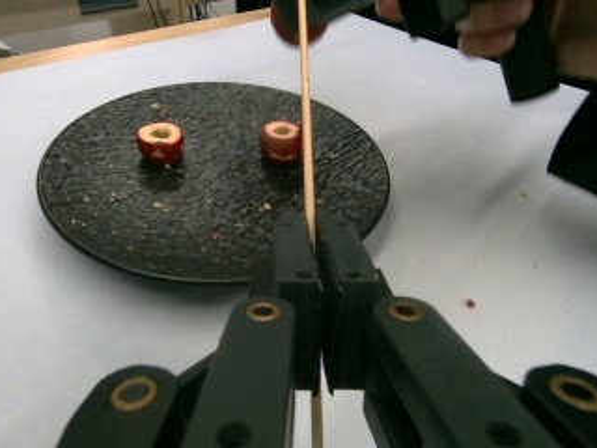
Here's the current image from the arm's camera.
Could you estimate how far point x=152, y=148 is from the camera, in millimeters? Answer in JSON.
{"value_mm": 245}

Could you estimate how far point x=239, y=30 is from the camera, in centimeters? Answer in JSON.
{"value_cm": 48.9}

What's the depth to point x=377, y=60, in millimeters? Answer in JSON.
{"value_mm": 464}

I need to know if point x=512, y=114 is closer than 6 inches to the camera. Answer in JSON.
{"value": false}

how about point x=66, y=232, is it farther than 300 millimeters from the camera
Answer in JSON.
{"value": false}

